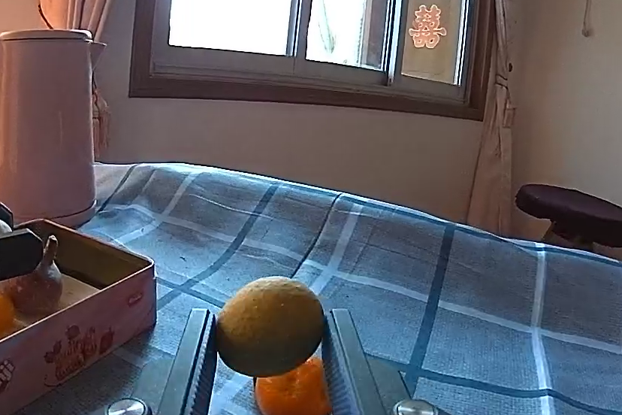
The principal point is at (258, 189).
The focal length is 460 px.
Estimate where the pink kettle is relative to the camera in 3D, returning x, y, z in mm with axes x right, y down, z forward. -257, -107, 464
